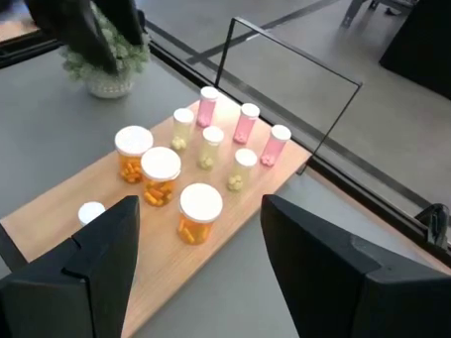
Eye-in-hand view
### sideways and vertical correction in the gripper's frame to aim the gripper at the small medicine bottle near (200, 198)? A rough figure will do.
1 centimeter to the right / 10 centimeters down.

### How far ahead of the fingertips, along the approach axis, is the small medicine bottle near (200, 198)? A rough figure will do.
About 21 centimeters.

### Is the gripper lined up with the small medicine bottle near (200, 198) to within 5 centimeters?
No.

